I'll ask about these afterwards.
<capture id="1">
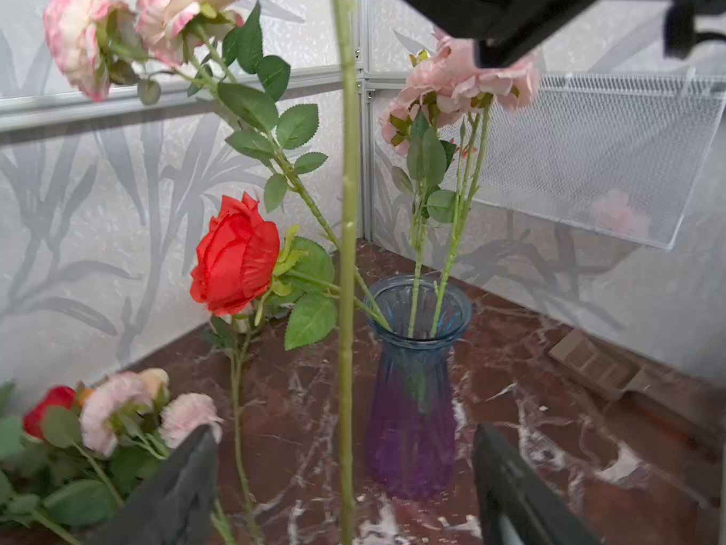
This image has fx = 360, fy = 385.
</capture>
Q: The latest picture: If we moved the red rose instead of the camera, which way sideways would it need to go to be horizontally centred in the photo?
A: Right
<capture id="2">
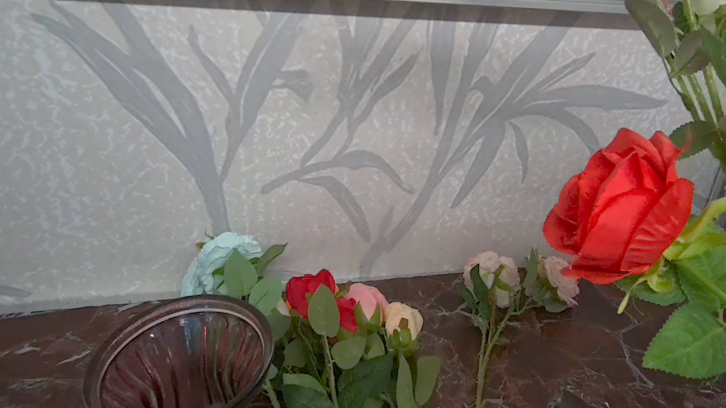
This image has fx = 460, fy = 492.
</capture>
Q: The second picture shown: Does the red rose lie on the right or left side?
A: Right
